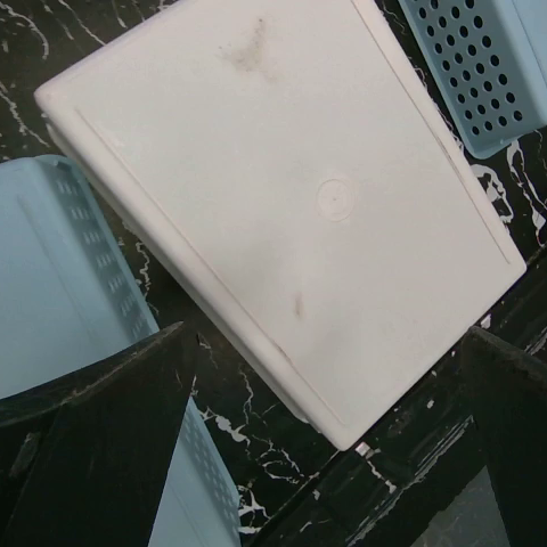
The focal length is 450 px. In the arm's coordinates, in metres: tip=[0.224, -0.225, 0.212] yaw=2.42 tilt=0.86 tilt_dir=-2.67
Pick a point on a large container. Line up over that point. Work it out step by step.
Large container: at (60, 304)
Spot straight below the gripper: (251, 293)
Error right in the picture ~ -0.096 m
Error up in the picture ~ -0.002 m
Picture right, in the arm's axes = (cos(yaw), sin(yaw)) = (cos(2.42), sin(2.42)) = (-0.751, 0.661)
Picture up, in the arm's axes = (-sin(yaw), cos(yaw)) = (-0.661, -0.751)
Move = error right * picture right + error up * picture up = -0.096 * (-0.751, 0.661) + (-0.002) * (-0.661, -0.751) = (0.073, -0.062) m
New position = tip + move = (0.224, -0.225) + (0.073, -0.062) = (0.297, -0.287) m
Distance to move = sqrt(0.073**2 + (-0.062)**2) = 0.096 m
Lined up to begin with (within 0.02 m)? 0.096 >= 0.02, so no
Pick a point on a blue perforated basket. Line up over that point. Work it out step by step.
Blue perforated basket: at (514, 63)
Spot straight below the gripper: (251, 293)
Error right in the picture ~ 0.191 m
Error up in the picture ~ 0.157 m
Picture right, in the arm's axes = (cos(yaw), sin(yaw)) = (cos(2.42), sin(2.42)) = (-0.751, 0.661)
Picture up, in the arm's axes = (-sin(yaw), cos(yaw)) = (-0.661, -0.751)
Move = error right * picture right + error up * picture up = 0.191 * (-0.751, 0.661) + 0.157 * (-0.661, -0.751) = (-0.247, 0.008) m
New position = tip + move = (0.224, -0.225) + (-0.247, 0.008) = (-0.023, -0.217) m
Distance to move = sqrt((-0.247)**2 + 0.008**2) = 0.247 m
Lined up to begin with (within 0.02 m)? 0.247 >= 0.02, so no
